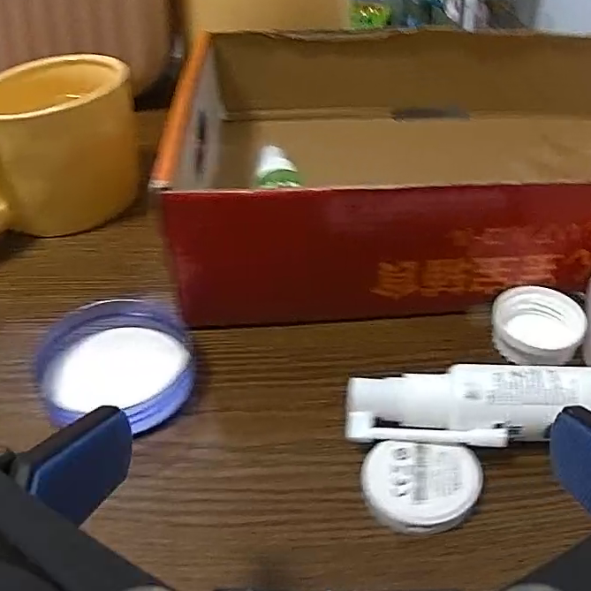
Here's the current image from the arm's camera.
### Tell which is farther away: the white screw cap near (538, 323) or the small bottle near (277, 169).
The small bottle.

